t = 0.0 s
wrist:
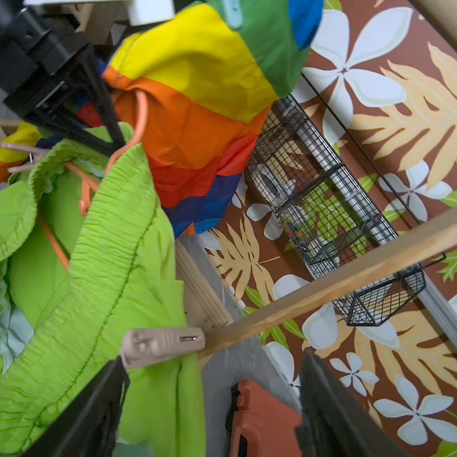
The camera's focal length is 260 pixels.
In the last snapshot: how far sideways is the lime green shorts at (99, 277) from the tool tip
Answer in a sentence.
The lateral offset of the lime green shorts at (99, 277) from the gripper fingertips is 87 mm to the left.

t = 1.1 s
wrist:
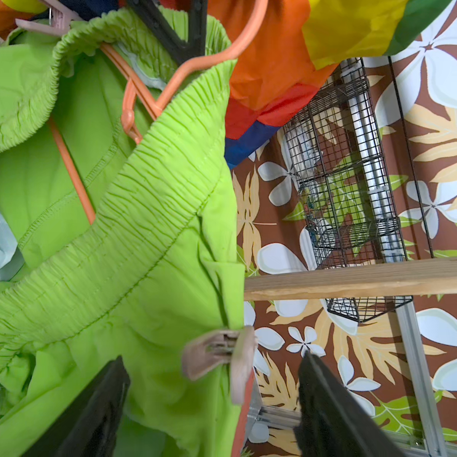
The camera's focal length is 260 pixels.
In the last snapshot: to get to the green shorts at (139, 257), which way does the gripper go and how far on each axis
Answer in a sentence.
Reaching the green shorts at (139, 257) means the fingers travel 45 mm to the left, 6 mm up and 65 mm forward.

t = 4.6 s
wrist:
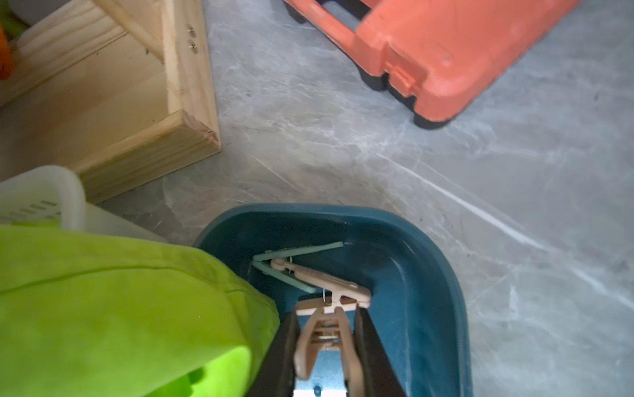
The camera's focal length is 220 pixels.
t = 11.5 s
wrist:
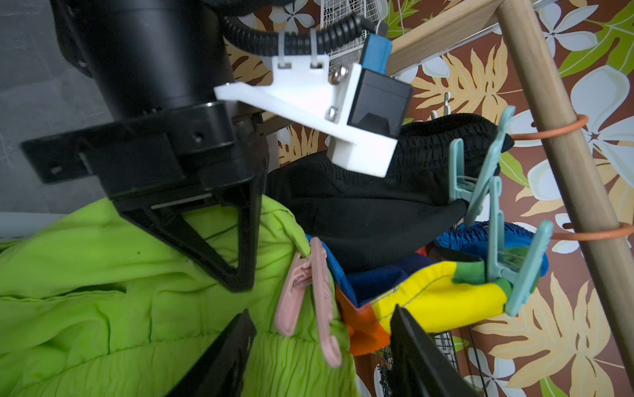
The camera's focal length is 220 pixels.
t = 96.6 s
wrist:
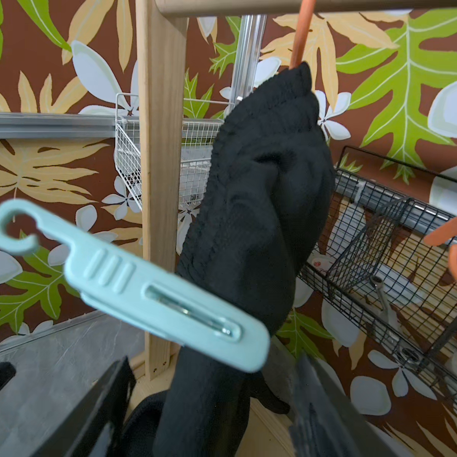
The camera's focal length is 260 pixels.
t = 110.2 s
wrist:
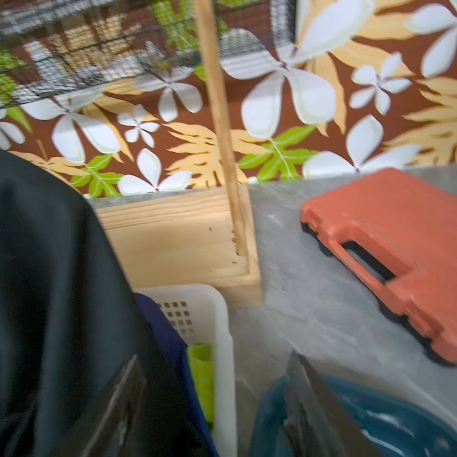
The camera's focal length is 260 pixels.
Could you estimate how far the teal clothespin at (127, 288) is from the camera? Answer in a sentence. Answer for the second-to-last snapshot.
The range from the camera to the teal clothespin at (127, 288) is 64 mm.

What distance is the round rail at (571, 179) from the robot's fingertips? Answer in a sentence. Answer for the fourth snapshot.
The round rail at (571, 179) lies roughly 289 mm from the fingertips.

